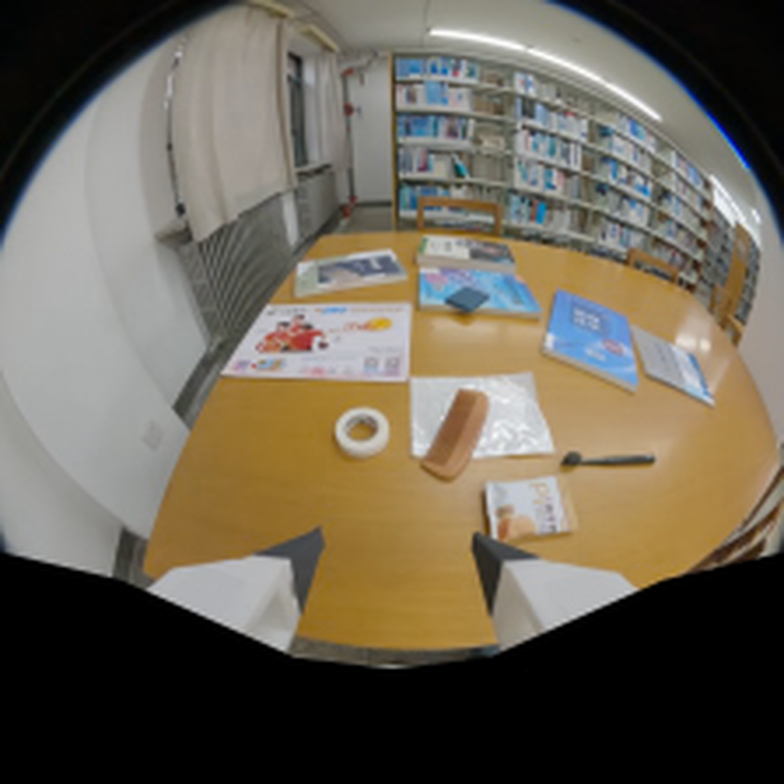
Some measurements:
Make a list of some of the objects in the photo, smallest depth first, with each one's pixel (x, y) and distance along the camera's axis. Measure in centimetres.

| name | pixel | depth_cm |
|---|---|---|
| white tape roll | [379, 439] | 36.9 |
| brown wooden comb | [460, 432] | 38.0 |
| clear plastic bag | [516, 425] | 38.8 |
| blue book | [586, 334] | 52.0 |
| white printed poster | [285, 341] | 53.3 |
| blue book | [505, 292] | 62.0 |
| magazine | [334, 274] | 69.0 |
| wooden chair | [495, 211] | 109.5 |

